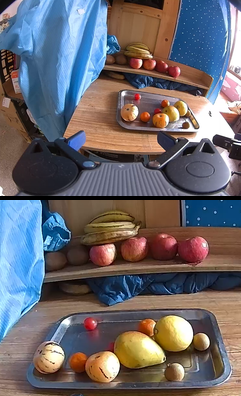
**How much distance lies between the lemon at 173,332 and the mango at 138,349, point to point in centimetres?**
Just about 5.9 centimeters.

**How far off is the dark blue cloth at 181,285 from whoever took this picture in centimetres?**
Roughly 55.1 centimeters.

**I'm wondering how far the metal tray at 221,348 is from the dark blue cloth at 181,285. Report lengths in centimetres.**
Around 23.9 centimeters.

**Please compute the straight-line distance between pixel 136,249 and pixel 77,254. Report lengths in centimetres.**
Close to 15.6 centimeters.

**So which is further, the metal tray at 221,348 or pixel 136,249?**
Pixel 136,249, by depth.

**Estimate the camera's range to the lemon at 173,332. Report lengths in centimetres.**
Maybe 34.1 centimeters.

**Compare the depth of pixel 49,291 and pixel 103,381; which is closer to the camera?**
pixel 103,381

